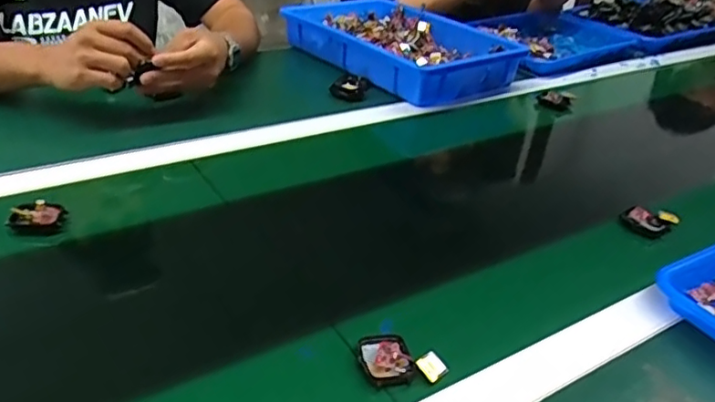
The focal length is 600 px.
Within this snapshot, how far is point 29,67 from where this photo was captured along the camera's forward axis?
70.7 cm

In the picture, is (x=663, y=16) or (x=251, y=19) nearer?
(x=251, y=19)

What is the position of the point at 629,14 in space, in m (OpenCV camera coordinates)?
(0.582, -0.399, 1.319)

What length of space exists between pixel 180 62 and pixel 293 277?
0.962 m

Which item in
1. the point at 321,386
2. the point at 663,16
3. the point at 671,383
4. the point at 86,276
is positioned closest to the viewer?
the point at 321,386

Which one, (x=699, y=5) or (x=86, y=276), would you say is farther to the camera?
(x=699, y=5)

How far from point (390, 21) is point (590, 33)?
0.439 meters

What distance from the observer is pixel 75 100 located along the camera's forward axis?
0.816 m

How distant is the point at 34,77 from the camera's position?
712 mm

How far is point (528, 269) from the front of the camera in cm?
57.3

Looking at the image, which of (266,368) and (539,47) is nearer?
(266,368)

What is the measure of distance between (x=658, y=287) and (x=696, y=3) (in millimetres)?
1187

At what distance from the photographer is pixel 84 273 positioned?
105.2cm

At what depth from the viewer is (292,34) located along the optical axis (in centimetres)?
103.7

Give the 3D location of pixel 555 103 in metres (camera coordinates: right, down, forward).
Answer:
(0.305, -0.150, 0.940)

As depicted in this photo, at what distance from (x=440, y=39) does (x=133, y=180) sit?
60.9 centimetres

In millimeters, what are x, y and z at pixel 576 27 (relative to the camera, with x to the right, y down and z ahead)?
(461, -364, 1293)

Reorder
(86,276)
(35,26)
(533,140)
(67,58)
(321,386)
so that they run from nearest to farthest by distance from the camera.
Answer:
1. (321,386)
2. (67,58)
3. (35,26)
4. (86,276)
5. (533,140)

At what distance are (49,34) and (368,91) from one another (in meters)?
0.520

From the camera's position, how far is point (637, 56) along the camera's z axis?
4.056 ft

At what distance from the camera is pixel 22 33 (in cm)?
92.8

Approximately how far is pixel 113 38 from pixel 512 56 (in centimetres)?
57.1

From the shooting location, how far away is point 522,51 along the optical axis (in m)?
0.957
